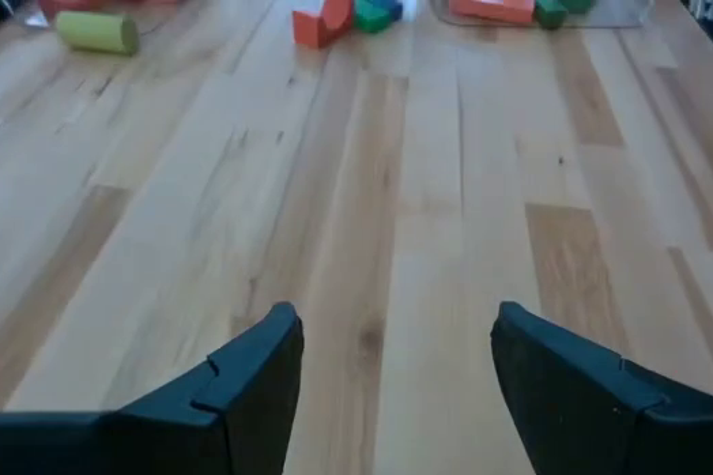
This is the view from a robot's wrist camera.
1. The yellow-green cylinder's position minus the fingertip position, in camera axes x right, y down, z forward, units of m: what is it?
(-0.246, -0.212, 0.276)
